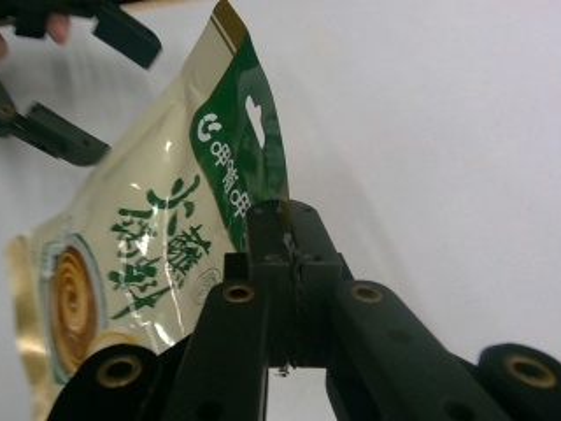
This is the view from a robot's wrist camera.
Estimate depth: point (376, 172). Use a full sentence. The distance between the lens and point (376, 172) is 24.6 centimeters.
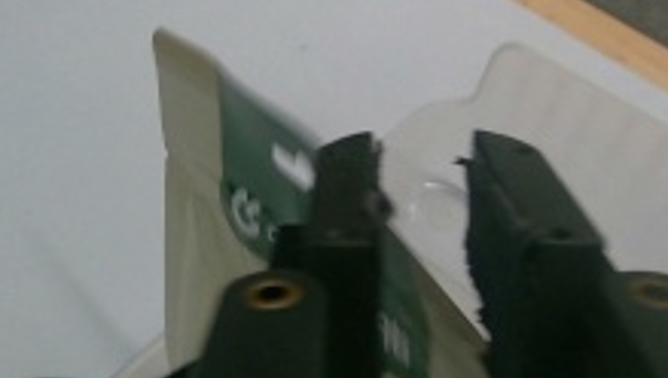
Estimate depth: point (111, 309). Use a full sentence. The distance between the lens and point (111, 309) is 29.8 centimeters.
